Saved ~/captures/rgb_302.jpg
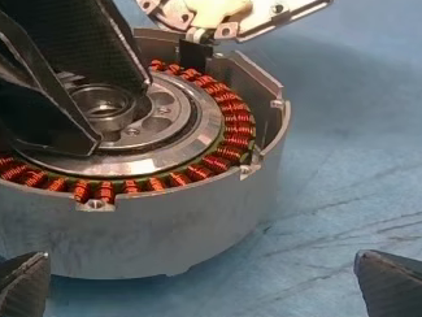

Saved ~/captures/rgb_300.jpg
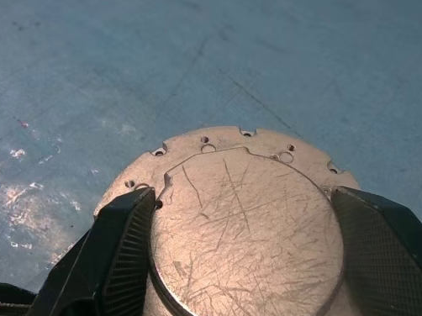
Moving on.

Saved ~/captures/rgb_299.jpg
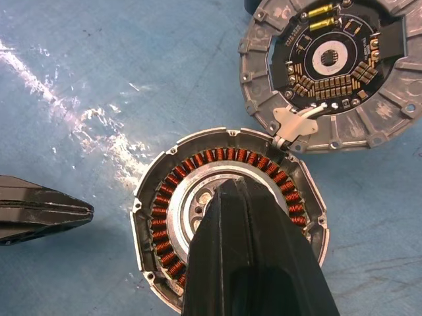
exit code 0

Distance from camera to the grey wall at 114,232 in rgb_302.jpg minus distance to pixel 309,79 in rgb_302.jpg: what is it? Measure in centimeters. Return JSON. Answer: {"result_cm": -10.9}
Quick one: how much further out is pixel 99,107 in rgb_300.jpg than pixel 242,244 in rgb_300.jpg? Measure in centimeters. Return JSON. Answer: {"result_cm": 9.1}
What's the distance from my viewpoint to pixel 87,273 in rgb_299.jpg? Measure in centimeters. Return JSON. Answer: {"result_cm": 15.5}
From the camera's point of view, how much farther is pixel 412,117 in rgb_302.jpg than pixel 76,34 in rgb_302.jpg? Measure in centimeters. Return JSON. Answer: {"result_cm": 6.3}
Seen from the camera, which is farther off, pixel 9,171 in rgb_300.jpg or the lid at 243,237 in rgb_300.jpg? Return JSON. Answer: {"result": "pixel 9,171 in rgb_300.jpg"}
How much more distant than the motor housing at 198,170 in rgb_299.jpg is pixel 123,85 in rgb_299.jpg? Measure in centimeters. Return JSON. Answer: {"result_cm": 6.6}
